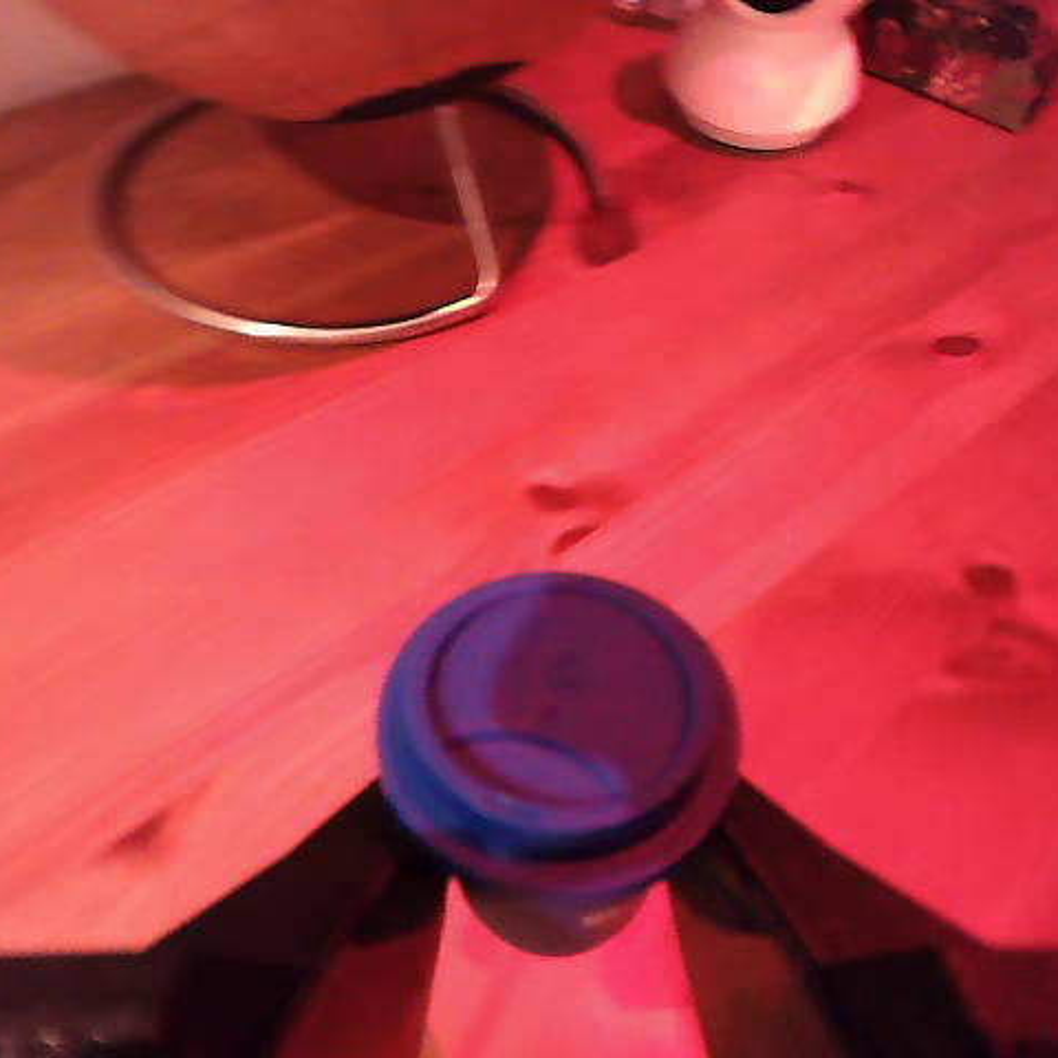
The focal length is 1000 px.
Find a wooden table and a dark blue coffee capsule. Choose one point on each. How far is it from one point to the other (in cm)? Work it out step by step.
Wooden table: at (946, 441), depth ≈ 32.0 cm
Dark blue coffee capsule: at (554, 739), depth ≈ 9.0 cm
Gap across the image ≈ 14.5 cm
Depth gap = 32.0 - 9.0 = 23.0 cm
Straight-line distance = sqrt(gap across the image^2 + depth gap^2) = sqrt(14.5^2 + 23.0^2) = 27.2 cm
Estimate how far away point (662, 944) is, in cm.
21.9
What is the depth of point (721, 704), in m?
0.096
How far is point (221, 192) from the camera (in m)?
0.386
